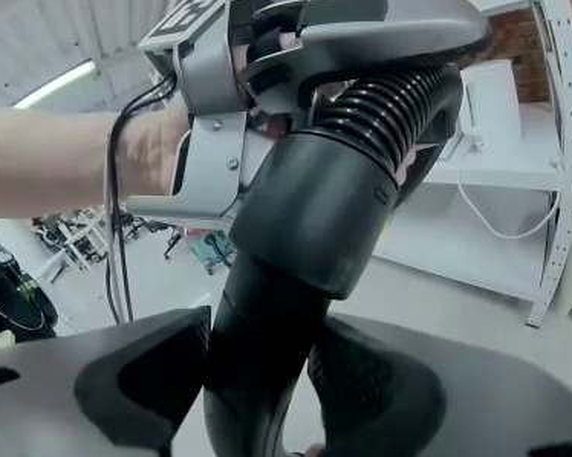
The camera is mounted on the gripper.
The smooth cuff at pixel (285, 245) lies at roughly 8.4 centimeters from the camera.
From the lens, the spot at (221, 103) is about 9.1 centimeters away.
The distance separating the smooth cuff at pixel (285, 245) and the spot at (254, 107) is roughly 6.9 centimeters.
The distance between the lens and the spot at (381, 243) is 108.1 centimeters.
A straight line from the spot at (381, 243) to the spot at (89, 297) would be 348.4 centimeters long.
The depth at the spot at (101, 266) is 334.5 centimeters.
The actual distance between the spot at (221, 103) and the spot at (325, 159) is close to 5.4 centimeters.
The direct distance between the spot at (191, 45) and the spot at (101, 266) works out to 461.4 centimeters.
